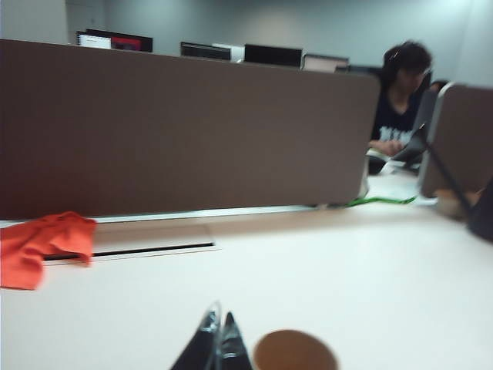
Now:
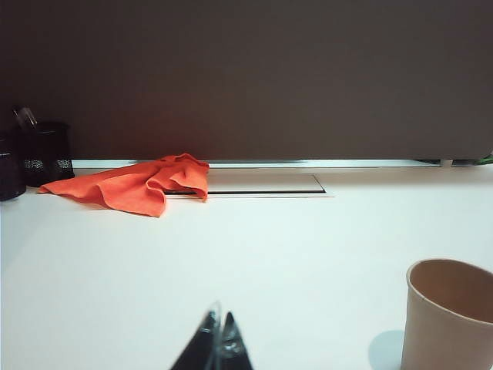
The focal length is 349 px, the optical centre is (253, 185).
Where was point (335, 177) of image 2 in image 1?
[225, 227]
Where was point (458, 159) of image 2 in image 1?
[332, 203]
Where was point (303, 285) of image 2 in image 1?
[177, 355]
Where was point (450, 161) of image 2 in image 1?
[325, 205]
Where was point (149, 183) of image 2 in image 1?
[25, 249]
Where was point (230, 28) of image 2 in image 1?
[115, 91]
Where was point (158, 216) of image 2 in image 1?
[33, 288]
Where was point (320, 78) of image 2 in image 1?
[207, 136]
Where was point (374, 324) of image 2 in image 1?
out of view
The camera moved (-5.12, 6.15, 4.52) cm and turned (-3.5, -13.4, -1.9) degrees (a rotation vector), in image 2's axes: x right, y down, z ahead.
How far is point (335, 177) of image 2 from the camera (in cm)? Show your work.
Match in image 1: (225, 227)
Lens distortion: small
Without the rotation = (225, 227) rotated by (3.5, 13.4, 1.9) degrees = (306, 206)
Parallax in x = 306 - 335 = -29 px
Pixels from centre = 306 - 253 = 53 px
Depth = (focal length * move right - pixels from centre * move ahead) / parallax = (349 * (-5.12) - 53 * 4.52) / (-29) = (-1786.88 - 239.56) / (-29) = -2026.44 / (-29) = 69.9 cm
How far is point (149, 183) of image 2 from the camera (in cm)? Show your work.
Match in image 1: (25, 249)
Lens distortion: small
Without the rotation = (25, 249) rotated by (3.5, 13.4, 1.9) degrees = (128, 216)
Parallax in y = 216 - 183 = 33 px
Pixels from centre = 216 - 185 = 31 px
Depth = (focal length * move down - pixels from centre * move ahead) / parallax = (349 * 6.15 - 31 * 4.52) / 33 = (2146.35 - 140.12) / 33 = 2006.23 / 33 = 60.8 cm
